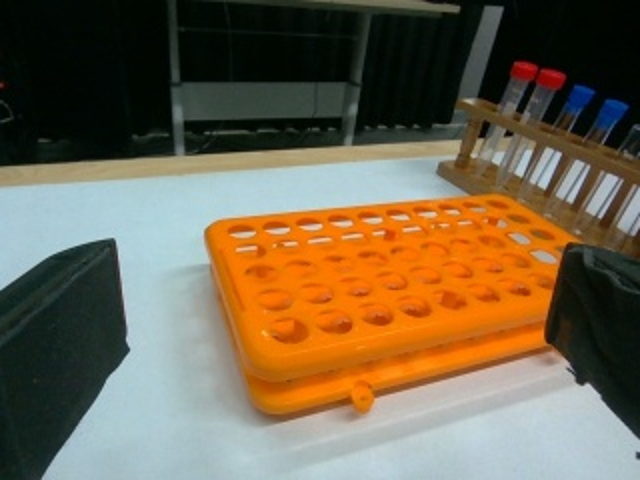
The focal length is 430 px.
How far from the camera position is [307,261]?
246 mm

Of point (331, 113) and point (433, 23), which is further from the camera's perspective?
point (433, 23)

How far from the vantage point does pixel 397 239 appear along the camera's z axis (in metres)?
0.283

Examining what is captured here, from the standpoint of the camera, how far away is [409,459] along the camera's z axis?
0.666 ft

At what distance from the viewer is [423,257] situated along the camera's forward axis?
0.265 meters

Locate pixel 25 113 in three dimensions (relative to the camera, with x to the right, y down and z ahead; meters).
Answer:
(-1.170, -0.504, 1.634)

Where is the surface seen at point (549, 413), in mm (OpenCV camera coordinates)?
(122, 92, 238)

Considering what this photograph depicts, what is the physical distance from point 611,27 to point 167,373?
54.86 inches

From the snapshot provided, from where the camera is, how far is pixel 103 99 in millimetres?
1535

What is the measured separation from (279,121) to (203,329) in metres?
2.148

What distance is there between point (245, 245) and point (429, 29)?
2486 millimetres

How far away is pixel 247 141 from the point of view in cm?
215.3

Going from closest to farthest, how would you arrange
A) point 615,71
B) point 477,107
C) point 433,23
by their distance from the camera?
1. point 477,107
2. point 615,71
3. point 433,23

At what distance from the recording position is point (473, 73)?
2.672m

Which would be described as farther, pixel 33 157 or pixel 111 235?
pixel 33 157

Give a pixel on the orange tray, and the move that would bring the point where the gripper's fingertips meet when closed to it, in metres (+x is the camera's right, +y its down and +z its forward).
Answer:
[371,291], offset (0.023, 0.020, 0.118)

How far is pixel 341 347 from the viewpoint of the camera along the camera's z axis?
0.635 ft

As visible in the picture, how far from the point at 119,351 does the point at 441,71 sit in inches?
109.00
